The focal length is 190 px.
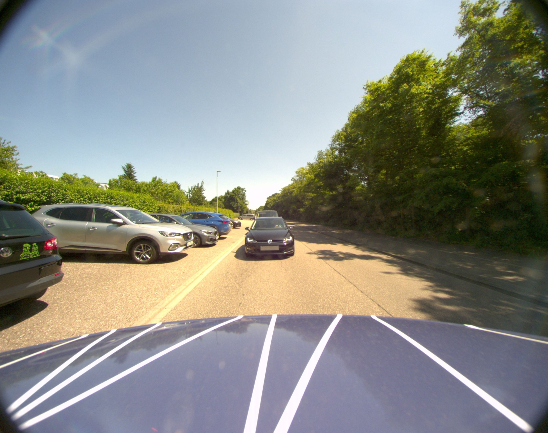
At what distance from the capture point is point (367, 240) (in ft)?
41.7

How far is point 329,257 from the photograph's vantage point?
7399 mm

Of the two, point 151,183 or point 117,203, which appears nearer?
point 117,203

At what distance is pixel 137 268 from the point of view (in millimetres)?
5344

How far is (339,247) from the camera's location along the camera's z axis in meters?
9.95

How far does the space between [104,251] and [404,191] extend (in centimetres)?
1469

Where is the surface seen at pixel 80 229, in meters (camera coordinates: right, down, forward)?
(-5.38, 0.31, 5.31)

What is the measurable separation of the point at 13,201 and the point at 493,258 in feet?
55.8

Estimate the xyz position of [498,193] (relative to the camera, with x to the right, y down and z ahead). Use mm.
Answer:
(9327, -1048, 8046)

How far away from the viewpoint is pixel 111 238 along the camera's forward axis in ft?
17.4

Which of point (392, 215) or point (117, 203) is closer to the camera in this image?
point (117, 203)

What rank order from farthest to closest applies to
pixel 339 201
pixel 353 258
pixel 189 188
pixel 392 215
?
1. pixel 189 188
2. pixel 339 201
3. pixel 392 215
4. pixel 353 258

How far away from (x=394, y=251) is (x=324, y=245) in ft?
11.0

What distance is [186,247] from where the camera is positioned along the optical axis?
6179mm

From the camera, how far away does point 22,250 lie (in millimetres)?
2536

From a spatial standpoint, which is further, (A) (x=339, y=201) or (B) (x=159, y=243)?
(A) (x=339, y=201)

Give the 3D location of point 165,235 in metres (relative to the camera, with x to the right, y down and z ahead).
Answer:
(-3.18, 0.49, 5.56)

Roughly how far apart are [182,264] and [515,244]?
12158 mm

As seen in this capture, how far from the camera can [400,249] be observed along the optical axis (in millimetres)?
9229

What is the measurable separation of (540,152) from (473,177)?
2.19m

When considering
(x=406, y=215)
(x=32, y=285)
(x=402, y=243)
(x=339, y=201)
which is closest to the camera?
(x=32, y=285)

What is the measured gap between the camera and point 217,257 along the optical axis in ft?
24.3

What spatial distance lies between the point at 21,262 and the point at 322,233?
16794 millimetres
